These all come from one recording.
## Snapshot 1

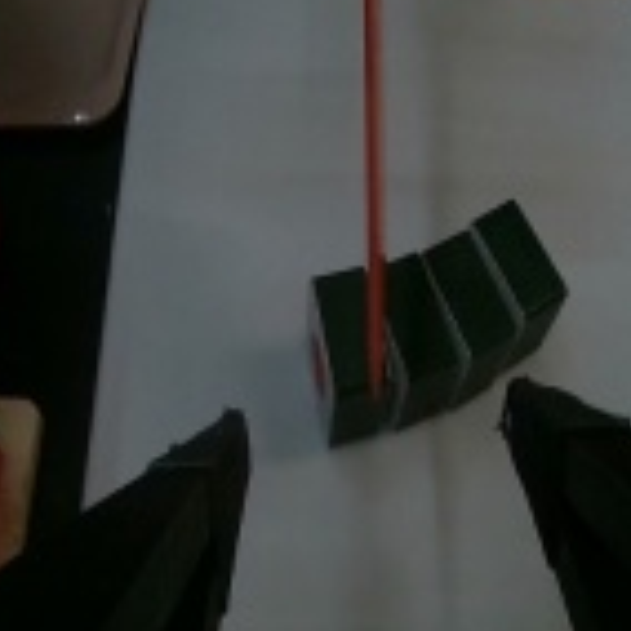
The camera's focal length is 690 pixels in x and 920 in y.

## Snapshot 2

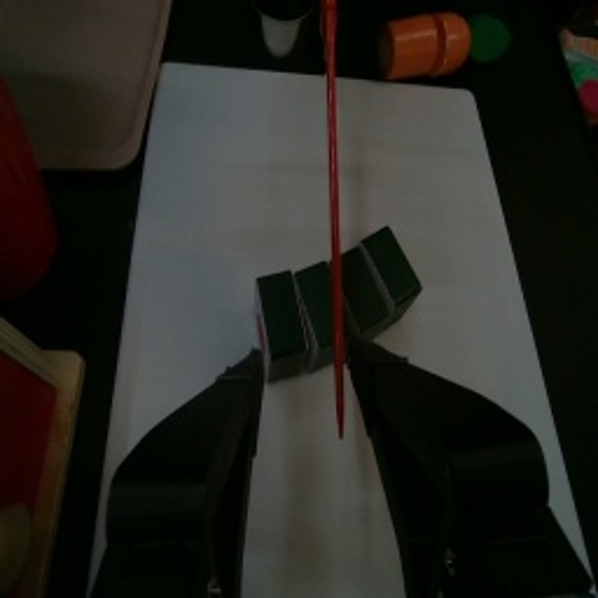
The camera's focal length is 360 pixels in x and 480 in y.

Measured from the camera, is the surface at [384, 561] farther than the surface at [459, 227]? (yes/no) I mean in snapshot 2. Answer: no
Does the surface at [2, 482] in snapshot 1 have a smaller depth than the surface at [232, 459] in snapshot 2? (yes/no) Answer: no
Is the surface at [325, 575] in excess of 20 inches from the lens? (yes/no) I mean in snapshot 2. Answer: no
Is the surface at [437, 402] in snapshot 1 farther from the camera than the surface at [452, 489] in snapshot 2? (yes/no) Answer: yes
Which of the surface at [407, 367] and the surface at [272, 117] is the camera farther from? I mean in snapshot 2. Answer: the surface at [272, 117]
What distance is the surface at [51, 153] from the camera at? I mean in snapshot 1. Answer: 13.9 inches
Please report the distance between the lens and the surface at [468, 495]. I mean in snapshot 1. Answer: 11.5 inches
